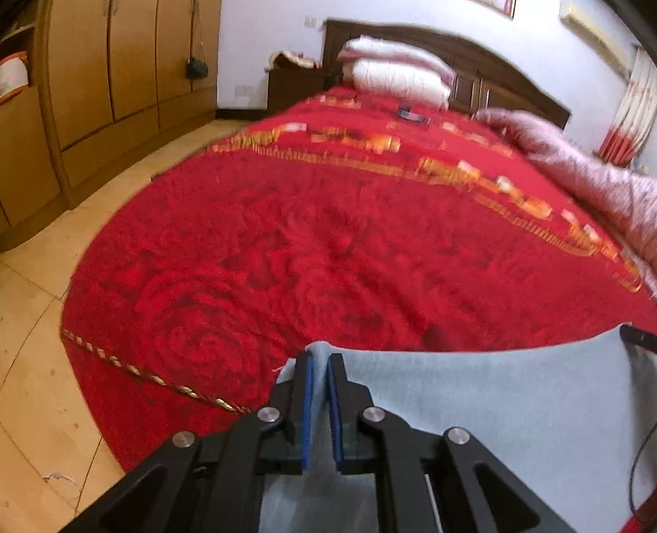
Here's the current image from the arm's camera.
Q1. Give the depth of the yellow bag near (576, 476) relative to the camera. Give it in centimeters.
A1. not found

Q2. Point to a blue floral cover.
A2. not in this picture

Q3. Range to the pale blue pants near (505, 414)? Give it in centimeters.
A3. 10.6 cm

